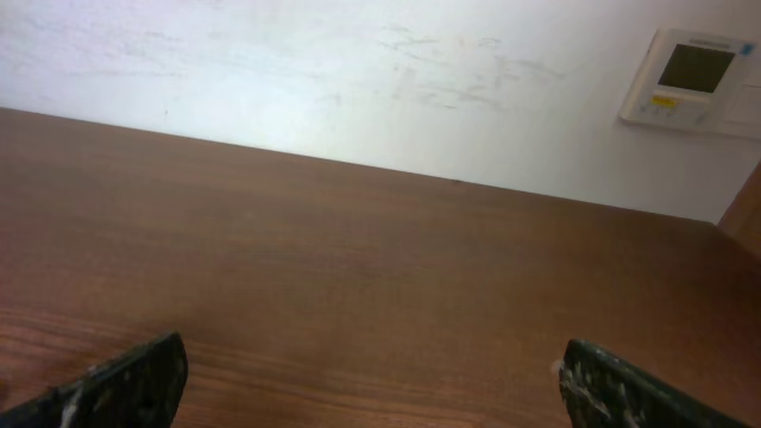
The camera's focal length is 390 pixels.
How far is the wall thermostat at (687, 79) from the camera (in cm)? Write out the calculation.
True size: about 12.9 cm
Opposite edges: (679, 128), (696, 32)
Size in the image = sqrt((696 - 679)^2 + (128 - 32)^2) = 97 px
Distance from the camera = focal length * true size / size in the image = 390 * 12.9 / 97 = 51.9 cm
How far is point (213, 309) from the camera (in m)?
0.32
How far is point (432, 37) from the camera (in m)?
0.53
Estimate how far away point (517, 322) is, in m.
0.36
